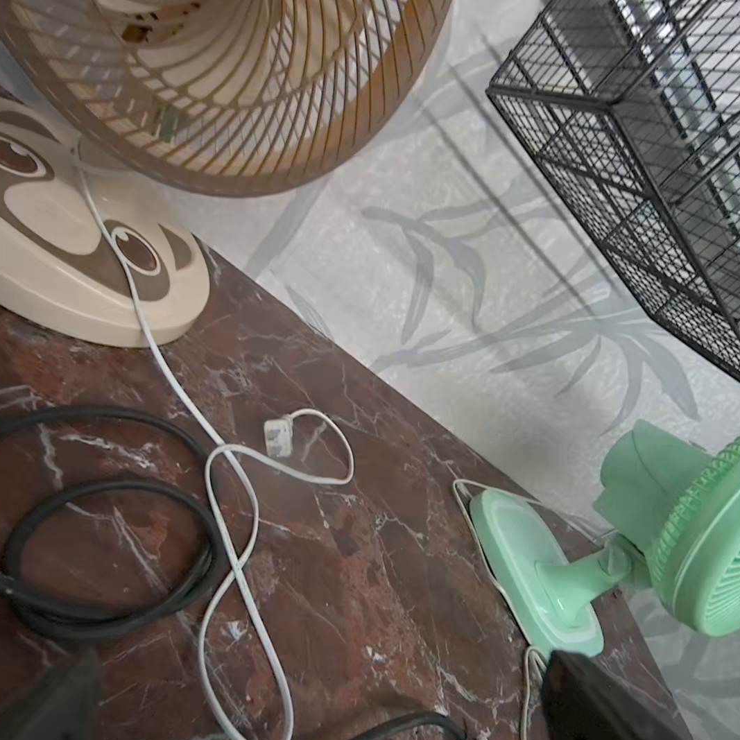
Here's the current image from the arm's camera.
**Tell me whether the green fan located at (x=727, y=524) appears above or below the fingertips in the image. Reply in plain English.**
The green fan located at (x=727, y=524) appears above the fingertips in the image.

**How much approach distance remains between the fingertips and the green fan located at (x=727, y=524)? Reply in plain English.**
8.9in more.

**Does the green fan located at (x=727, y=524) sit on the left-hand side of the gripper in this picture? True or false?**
False.

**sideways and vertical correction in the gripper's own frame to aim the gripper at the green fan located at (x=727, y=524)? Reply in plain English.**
You'd move 12.5in to the right and 5.8in down.

